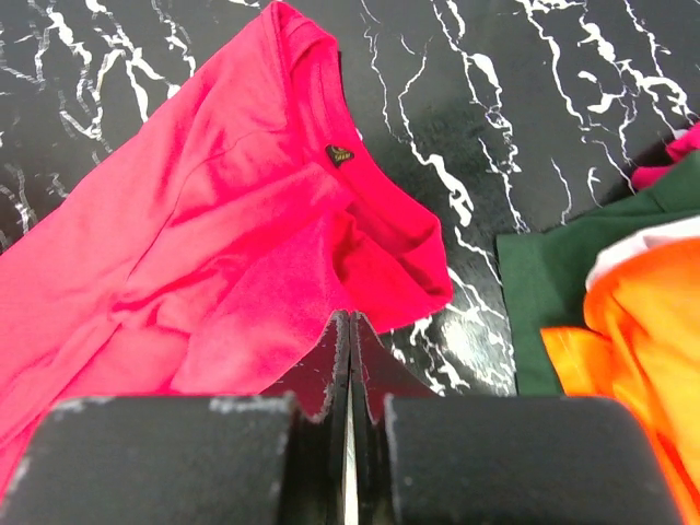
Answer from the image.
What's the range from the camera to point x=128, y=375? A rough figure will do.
32 centimeters

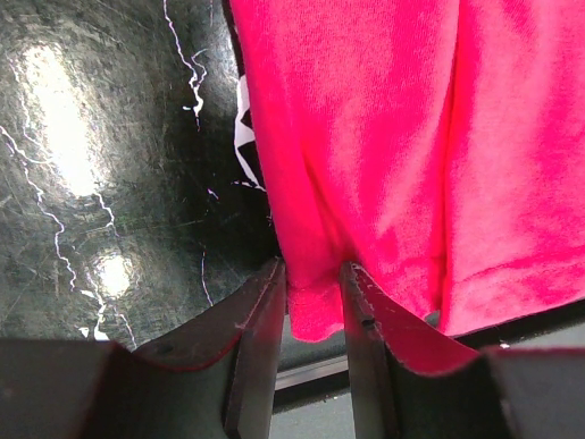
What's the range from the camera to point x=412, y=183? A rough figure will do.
14 centimeters

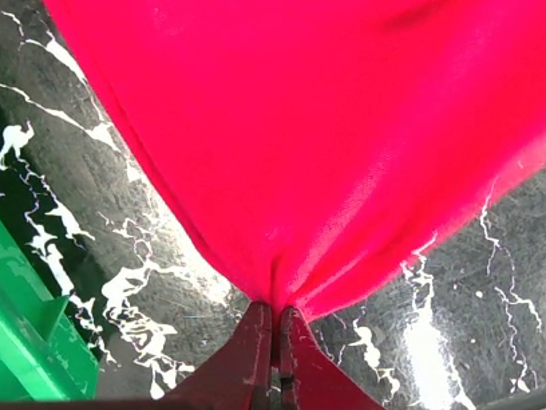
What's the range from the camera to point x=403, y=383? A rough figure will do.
28 centimeters

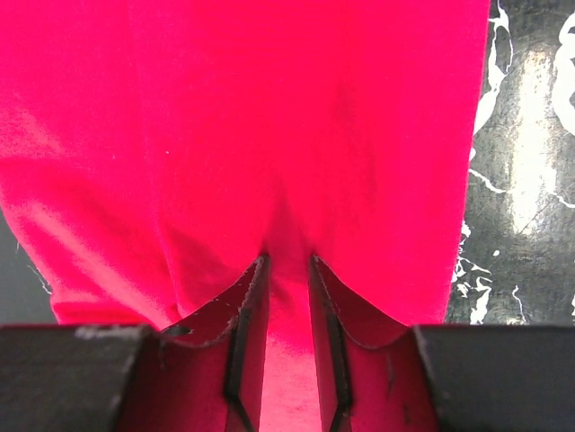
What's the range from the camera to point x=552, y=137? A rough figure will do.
12 centimeters

